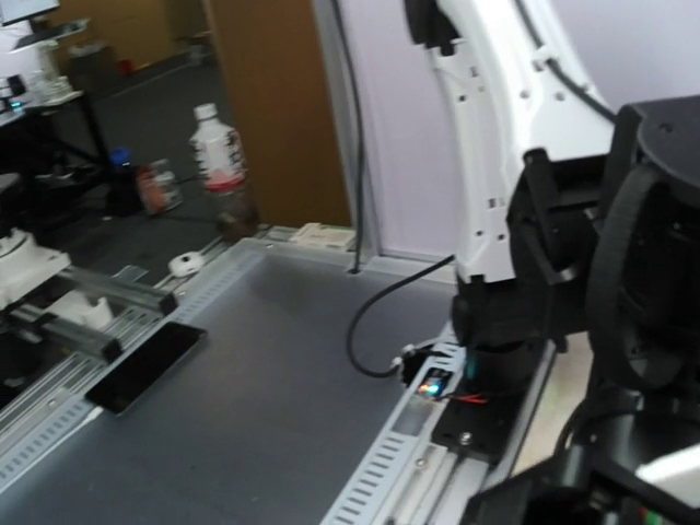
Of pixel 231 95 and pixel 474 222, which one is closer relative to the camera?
pixel 474 222

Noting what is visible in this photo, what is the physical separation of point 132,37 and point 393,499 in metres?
6.002

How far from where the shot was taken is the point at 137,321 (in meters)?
0.771

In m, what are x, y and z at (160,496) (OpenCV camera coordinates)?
(-0.176, 0.223, 0.496)

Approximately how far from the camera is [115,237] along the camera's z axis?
3011mm

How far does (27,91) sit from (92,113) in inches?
17.19

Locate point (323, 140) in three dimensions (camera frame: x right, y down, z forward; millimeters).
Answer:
(-59, -334, 1505)

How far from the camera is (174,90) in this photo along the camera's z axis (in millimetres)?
5549

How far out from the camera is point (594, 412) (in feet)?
0.572

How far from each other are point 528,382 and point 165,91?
18.816 ft

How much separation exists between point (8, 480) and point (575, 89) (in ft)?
2.100

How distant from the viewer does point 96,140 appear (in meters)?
3.347

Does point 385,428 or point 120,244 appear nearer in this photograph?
point 385,428

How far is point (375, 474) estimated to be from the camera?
0.486 m

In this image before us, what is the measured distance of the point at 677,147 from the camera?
147 mm

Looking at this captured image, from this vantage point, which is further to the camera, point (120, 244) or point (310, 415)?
point (120, 244)

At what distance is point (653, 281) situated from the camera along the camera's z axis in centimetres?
15.4

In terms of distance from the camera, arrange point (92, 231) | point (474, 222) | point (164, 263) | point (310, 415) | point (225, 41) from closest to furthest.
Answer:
point (474, 222) < point (310, 415) < point (225, 41) < point (164, 263) < point (92, 231)

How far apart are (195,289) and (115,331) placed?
13.3 cm

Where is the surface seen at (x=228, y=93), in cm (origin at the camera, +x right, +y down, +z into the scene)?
(-34.0, -49.4, 157.4)

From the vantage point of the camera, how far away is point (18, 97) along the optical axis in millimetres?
2985

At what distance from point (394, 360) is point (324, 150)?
3.291ft

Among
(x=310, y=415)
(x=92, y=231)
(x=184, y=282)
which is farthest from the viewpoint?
(x=92, y=231)
